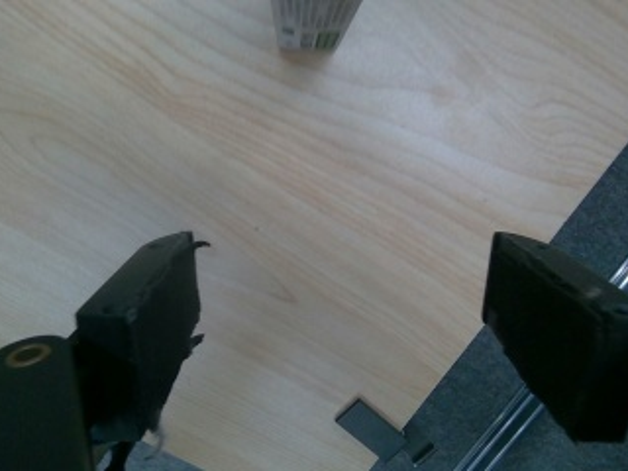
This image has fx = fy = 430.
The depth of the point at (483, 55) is 8.2 in.
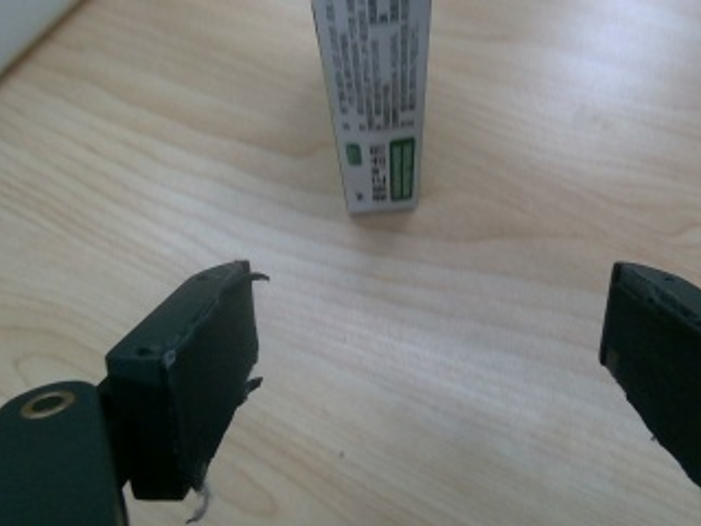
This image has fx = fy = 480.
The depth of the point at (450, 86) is 8.5 in.
